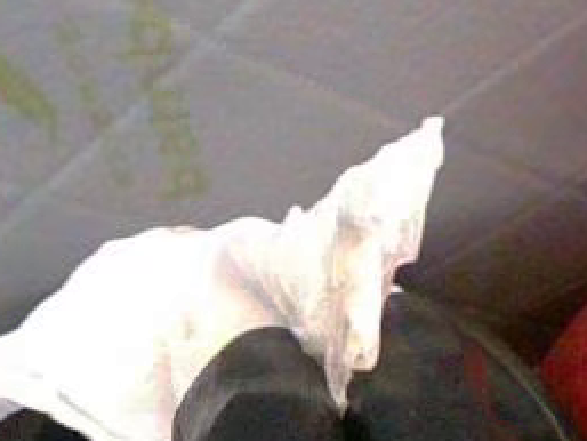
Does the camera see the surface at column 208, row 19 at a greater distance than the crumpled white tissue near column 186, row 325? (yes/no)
Yes.

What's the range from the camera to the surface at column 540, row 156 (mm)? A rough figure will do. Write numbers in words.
Four hundred sixty-three millimetres.

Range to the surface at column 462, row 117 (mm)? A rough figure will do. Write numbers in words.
Four hundred sixteen millimetres.

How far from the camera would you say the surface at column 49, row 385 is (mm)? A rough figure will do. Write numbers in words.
One hundred thirty-seven millimetres.

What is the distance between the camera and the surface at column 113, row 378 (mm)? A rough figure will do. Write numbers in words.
One hundred twenty-eight millimetres.

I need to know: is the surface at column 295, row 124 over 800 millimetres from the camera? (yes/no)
No.

